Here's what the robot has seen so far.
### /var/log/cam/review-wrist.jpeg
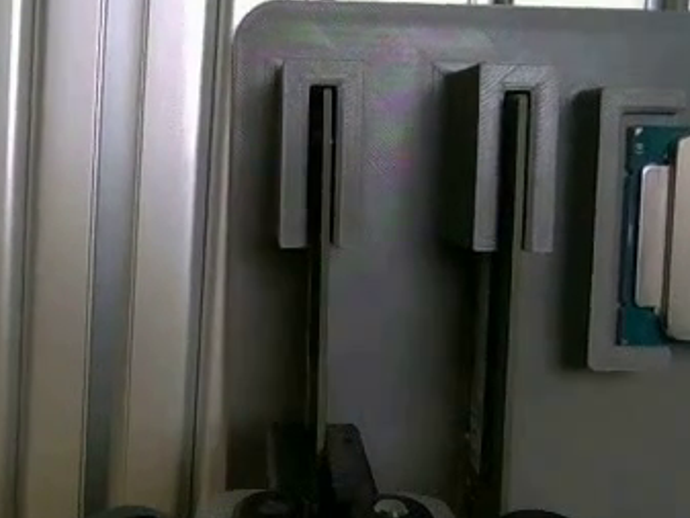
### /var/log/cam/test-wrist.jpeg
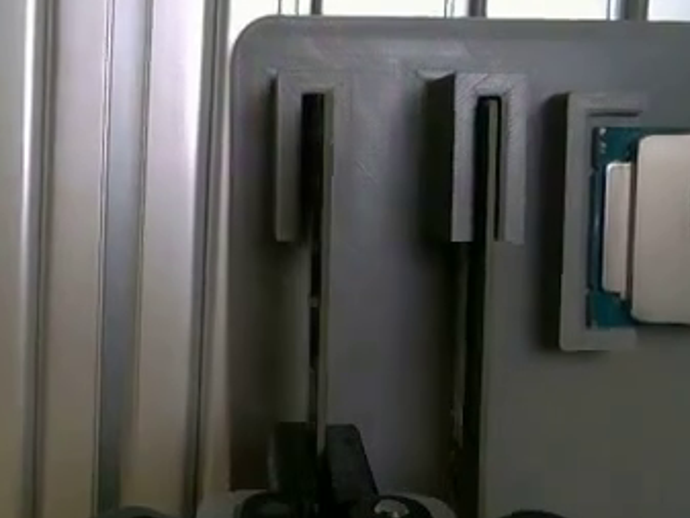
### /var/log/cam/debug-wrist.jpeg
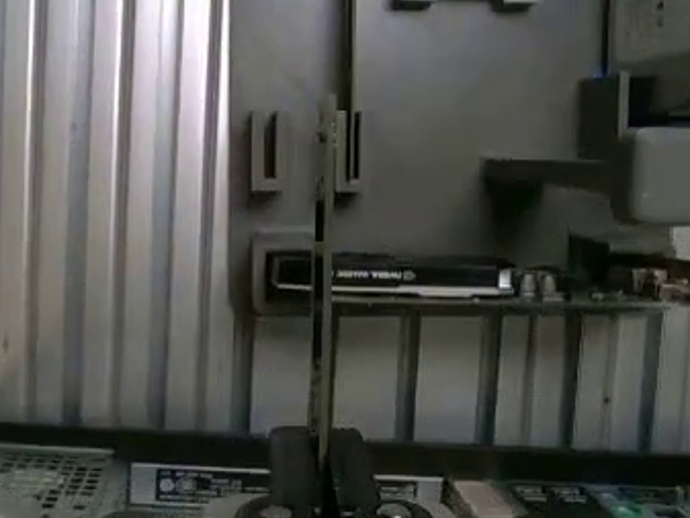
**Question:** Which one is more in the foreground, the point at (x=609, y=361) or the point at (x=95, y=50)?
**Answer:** point at (x=95, y=50)

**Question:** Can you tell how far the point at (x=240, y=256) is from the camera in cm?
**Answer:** 37.0

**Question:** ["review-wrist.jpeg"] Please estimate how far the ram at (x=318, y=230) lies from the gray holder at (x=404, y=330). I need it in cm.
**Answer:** 3.7

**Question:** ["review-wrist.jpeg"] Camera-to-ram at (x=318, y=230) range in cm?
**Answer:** 15.1

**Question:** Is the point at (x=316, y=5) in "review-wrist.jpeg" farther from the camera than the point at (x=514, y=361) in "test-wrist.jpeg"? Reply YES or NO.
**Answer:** NO

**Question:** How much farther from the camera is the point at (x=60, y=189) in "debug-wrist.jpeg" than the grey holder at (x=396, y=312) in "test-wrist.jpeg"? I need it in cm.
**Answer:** 16.4

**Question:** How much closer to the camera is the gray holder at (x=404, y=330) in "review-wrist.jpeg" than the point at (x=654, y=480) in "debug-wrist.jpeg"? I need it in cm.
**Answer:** 21.9

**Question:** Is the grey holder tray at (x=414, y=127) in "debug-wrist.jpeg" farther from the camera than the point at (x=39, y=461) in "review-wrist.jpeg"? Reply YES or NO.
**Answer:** YES

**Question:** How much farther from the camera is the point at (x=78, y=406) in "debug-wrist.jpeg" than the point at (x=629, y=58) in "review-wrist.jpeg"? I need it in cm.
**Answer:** 19.0

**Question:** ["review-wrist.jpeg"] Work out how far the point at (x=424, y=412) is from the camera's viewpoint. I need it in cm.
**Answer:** 17.9

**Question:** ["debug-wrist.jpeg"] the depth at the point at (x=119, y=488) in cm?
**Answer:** 34.3

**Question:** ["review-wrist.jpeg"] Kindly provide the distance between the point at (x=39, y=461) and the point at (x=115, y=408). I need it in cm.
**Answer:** 2.1

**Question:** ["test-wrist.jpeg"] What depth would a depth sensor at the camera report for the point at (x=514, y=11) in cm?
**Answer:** 19.5

